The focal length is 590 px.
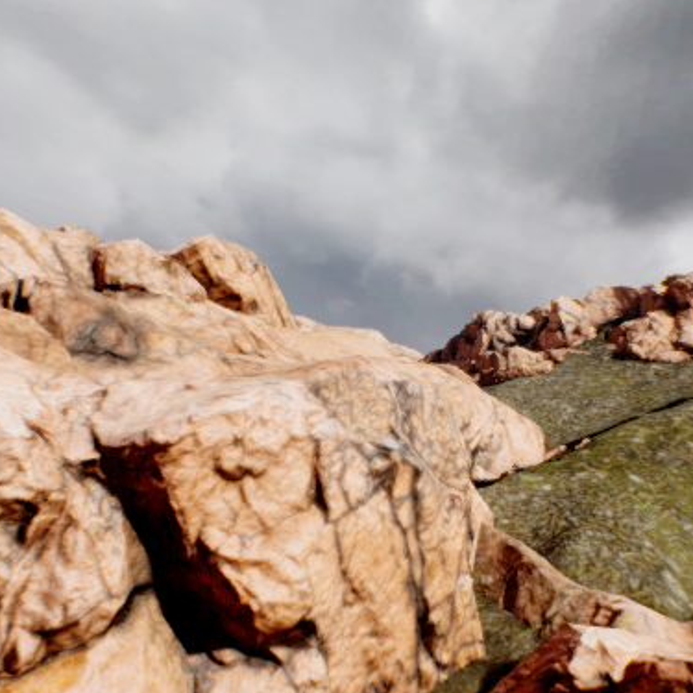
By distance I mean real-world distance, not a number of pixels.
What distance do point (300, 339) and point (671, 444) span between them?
112 ft

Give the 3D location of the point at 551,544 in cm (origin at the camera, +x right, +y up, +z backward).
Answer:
(1349, -1307, -3700)

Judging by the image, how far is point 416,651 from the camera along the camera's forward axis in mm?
25523

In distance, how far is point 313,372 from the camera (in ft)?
93.5

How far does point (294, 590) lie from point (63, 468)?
9.18 meters

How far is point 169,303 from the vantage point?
3640 centimetres

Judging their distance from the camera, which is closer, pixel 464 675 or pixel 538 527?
pixel 464 675

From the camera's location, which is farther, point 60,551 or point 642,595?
point 642,595

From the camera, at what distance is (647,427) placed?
5424cm

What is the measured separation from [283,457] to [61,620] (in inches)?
353

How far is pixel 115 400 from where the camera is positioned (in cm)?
2582

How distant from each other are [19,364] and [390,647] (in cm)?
2053

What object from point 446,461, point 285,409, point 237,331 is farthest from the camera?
point 237,331

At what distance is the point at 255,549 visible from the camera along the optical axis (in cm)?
2065

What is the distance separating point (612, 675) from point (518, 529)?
17.2 metres

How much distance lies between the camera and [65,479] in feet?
66.9

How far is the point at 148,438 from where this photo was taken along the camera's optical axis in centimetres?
2031

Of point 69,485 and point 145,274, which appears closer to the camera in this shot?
point 69,485

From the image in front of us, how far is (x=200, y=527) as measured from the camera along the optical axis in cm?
2038

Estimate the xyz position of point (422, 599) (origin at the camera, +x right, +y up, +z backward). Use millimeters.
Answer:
(3460, -11596, -25644)

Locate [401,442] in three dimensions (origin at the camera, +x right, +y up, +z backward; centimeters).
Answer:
(251, -441, -2607)

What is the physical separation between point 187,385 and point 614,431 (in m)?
42.7

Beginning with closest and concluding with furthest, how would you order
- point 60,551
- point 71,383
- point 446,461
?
1. point 60,551
2. point 71,383
3. point 446,461
